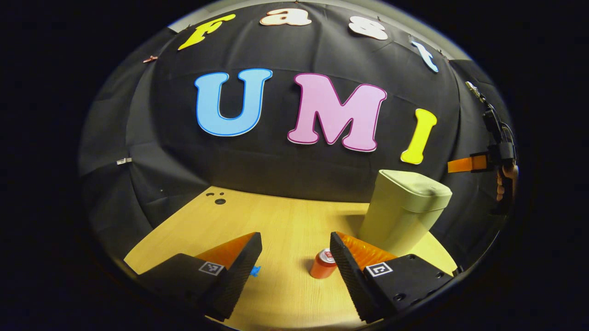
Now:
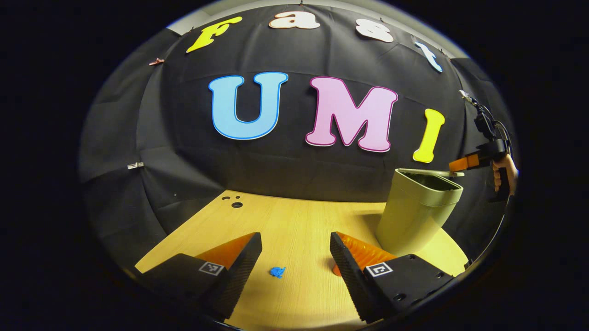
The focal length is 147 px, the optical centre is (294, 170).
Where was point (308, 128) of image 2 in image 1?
[291, 125]
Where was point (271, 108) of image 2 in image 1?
[253, 105]
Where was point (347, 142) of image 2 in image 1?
[330, 141]
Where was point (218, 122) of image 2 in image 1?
[202, 119]
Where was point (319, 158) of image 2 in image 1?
[301, 156]
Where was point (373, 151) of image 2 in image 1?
[358, 150]
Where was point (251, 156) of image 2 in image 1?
[234, 153]
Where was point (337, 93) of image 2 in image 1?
[321, 90]
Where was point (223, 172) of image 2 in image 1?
[207, 169]
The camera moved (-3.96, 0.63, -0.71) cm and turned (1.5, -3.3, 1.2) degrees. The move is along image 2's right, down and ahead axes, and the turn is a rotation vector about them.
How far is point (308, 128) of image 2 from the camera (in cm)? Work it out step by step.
Match in image 1: (291, 125)
Lens distortion: too large to triangulate
Estimated depth ~ 53.8 cm
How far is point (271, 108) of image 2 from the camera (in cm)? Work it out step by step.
Match in image 1: (253, 105)
Lens distortion: too large to triangulate
Estimated depth ~ 50.9 cm
